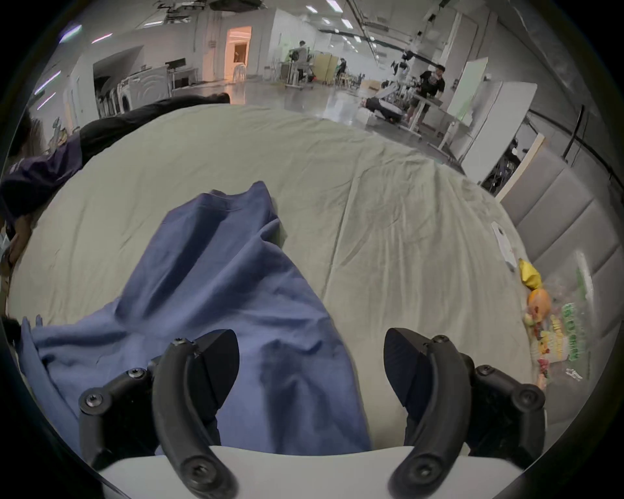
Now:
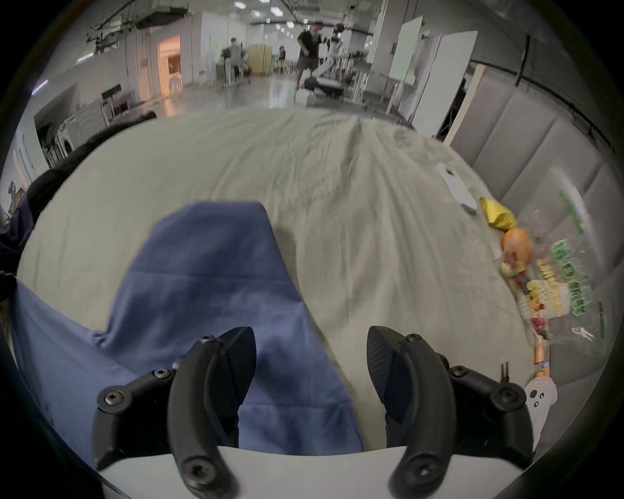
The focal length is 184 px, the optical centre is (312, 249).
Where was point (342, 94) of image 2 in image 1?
[399, 121]
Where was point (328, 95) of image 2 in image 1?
[386, 118]
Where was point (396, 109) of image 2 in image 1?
[448, 147]
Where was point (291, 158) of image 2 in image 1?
[398, 193]
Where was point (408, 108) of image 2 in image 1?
[459, 148]
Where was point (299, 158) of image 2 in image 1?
[404, 196]
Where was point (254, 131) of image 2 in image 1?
[359, 154]
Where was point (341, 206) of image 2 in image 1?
[438, 248]
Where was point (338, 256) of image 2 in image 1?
[440, 286]
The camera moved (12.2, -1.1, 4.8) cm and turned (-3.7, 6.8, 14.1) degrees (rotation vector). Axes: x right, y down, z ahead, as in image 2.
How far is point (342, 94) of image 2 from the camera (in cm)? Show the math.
In image 1: (399, 121)
Lens distortion: too large to triangulate
Estimated depth ≈ 252.2 cm
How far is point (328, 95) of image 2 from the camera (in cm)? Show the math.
In image 1: (386, 118)
Lens distortion: too large to triangulate
Estimated depth ≈ 248.4 cm
